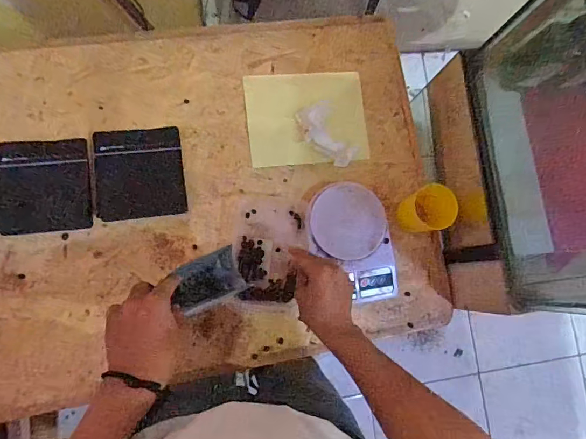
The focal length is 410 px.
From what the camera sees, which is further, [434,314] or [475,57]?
[434,314]

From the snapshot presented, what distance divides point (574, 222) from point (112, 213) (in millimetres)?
735

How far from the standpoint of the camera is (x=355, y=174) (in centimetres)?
71.7

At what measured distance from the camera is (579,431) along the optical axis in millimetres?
1500

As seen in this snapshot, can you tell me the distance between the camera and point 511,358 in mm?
1465

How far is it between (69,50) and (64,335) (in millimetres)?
461

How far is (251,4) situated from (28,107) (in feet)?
2.999

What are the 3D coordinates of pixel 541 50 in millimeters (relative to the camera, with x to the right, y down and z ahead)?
(349, -238, 575)

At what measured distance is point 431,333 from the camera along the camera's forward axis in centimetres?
143.3

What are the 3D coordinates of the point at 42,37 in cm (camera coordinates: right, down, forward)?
(-75.9, -55.1, 124.6)

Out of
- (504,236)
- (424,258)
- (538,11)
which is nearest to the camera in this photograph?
(538,11)

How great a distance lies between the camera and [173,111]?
0.694 meters

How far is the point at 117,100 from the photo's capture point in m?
0.683

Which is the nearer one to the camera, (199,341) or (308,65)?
(199,341)

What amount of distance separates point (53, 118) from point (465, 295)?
735 millimetres

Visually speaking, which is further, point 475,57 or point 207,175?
point 207,175

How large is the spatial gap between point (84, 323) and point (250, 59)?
0.515m

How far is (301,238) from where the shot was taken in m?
0.674

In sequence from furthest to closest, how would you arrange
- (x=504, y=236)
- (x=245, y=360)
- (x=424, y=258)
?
(x=424, y=258), (x=245, y=360), (x=504, y=236)

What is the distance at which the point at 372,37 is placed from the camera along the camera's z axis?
77.4cm

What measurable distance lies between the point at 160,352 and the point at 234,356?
0.250 m

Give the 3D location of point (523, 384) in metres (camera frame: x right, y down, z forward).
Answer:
(0.839, 0.603, 1.488)

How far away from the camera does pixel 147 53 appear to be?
2.291 feet
